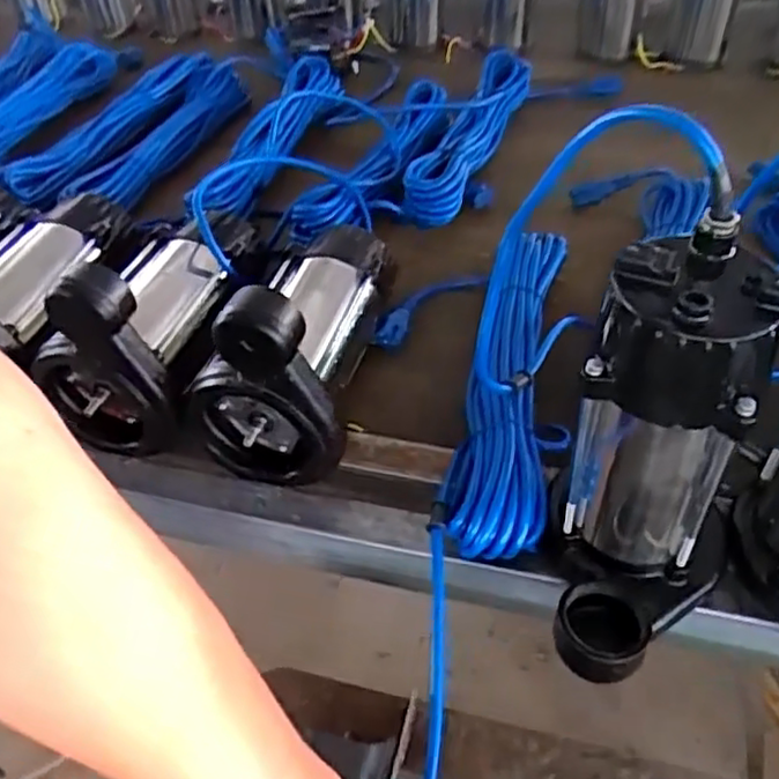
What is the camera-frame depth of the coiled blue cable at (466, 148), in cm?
90.9
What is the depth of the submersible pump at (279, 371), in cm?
61.9
